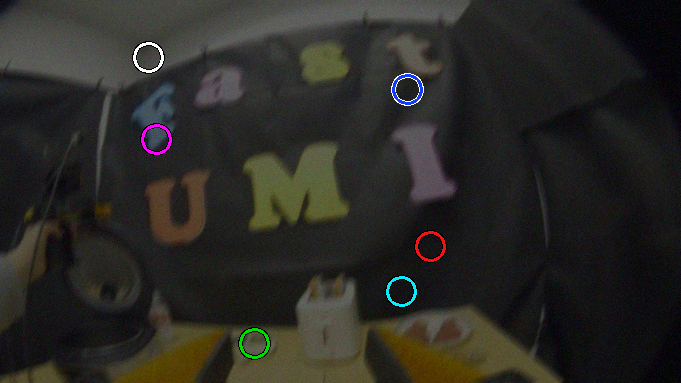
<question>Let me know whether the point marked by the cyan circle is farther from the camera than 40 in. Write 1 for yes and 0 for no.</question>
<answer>0</answer>
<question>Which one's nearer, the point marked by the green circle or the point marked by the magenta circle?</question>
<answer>point marked by the green circle</answer>
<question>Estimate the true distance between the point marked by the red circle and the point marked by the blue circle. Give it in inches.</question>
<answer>26.3</answer>
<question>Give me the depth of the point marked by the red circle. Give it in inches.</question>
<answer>33.1</answer>
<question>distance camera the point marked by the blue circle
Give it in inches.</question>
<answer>38.1</answer>
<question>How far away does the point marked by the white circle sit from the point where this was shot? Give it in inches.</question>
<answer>55.7</answer>
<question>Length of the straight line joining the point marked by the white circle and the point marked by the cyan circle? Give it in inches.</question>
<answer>93.3</answer>
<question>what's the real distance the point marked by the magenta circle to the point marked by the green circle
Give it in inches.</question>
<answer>39.9</answer>
